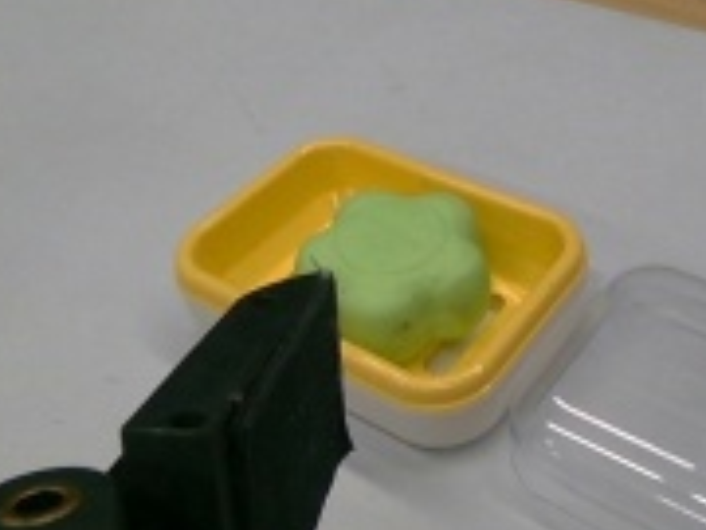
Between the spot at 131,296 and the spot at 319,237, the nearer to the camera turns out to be the spot at 319,237.
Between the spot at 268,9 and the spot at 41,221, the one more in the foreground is the spot at 41,221.
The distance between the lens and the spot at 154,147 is 43.2 centimeters.
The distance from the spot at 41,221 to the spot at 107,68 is 12.8 centimeters.
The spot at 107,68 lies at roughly 49.6 centimeters from the camera.
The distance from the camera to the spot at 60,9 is 55.8 centimeters.
